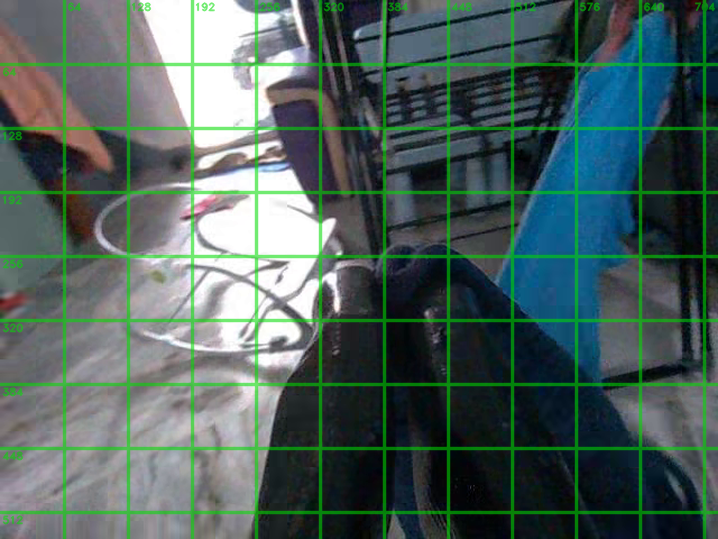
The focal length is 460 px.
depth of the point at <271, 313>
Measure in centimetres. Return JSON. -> {"estimate_cm": 125}
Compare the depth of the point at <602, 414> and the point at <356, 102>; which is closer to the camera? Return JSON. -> {"estimate": "point at <602, 414>"}
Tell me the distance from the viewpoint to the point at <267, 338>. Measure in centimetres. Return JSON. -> {"estimate_cm": 117}
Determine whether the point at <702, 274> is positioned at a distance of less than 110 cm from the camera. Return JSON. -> {"estimate": true}
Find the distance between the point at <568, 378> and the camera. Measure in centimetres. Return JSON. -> {"estimate_cm": 9}
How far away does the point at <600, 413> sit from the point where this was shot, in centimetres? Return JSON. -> {"estimate_cm": 9}
